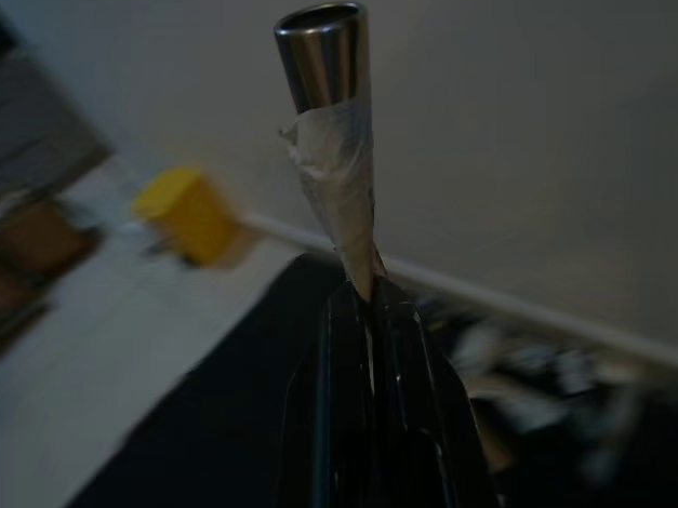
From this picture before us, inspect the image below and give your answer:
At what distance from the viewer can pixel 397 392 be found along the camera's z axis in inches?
2.74

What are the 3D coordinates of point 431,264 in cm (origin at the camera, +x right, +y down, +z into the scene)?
(18.3, 2.0, 85.2)

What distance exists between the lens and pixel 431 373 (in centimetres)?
7.2

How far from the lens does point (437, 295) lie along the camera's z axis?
0.897 metres

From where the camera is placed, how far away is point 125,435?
3.136 ft

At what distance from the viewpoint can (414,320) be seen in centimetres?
8.3

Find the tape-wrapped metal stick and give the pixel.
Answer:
[333,134]

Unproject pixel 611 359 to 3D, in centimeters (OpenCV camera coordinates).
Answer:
(44.6, 17.3, 70.3)

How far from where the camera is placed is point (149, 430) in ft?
3.096

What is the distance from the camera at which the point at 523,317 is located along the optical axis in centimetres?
77.0

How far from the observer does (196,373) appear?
101.2 centimetres

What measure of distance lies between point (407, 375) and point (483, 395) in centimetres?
74.2
